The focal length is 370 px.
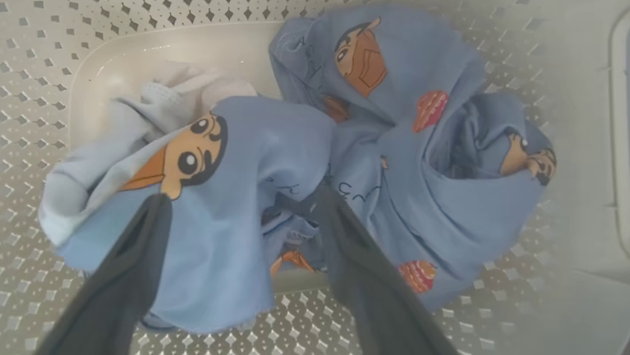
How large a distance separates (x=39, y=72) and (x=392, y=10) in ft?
0.575

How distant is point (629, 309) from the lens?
0.496 ft

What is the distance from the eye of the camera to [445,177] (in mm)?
136

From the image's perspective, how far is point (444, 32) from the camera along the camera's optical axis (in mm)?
161

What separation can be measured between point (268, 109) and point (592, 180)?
0.430 feet

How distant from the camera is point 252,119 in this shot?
0.440ft

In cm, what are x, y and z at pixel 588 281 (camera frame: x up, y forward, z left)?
(-4.0, 16.4, -10.6)

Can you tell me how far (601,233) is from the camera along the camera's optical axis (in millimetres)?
161

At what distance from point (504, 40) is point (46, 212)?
0.207 m

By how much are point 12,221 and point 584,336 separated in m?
0.236

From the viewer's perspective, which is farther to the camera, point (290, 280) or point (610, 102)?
point (290, 280)

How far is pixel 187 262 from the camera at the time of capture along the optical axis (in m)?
0.124

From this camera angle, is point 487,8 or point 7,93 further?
point 487,8

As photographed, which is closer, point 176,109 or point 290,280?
point 176,109

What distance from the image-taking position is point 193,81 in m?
0.166

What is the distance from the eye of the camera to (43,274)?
0.532 feet

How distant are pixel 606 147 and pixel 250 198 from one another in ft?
0.450

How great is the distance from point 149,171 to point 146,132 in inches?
1.22

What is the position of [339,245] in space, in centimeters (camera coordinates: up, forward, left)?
(-1.6, 9.2, -0.5)

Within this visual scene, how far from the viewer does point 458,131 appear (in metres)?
0.139

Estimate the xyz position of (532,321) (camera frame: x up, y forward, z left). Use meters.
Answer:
(-0.059, 0.175, -0.090)
